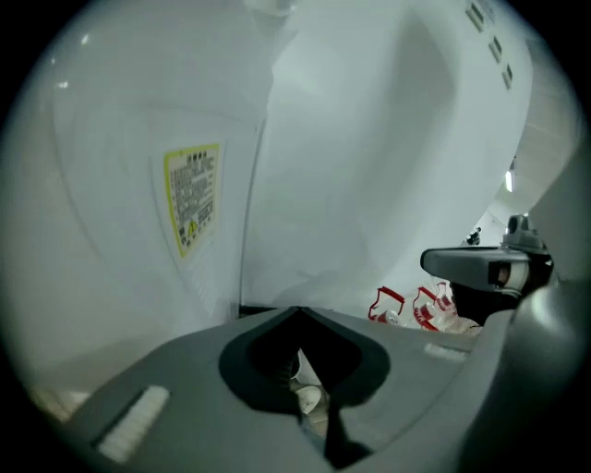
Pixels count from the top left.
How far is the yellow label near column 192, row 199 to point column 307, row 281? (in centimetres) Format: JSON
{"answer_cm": 45.5}

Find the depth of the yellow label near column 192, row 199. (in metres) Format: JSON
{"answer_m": 0.075}

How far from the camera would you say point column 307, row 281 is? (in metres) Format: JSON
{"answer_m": 0.479}

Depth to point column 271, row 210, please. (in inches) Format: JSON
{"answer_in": 11.5}

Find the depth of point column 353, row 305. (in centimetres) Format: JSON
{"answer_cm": 68.4}

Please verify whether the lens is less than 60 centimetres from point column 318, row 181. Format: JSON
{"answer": true}

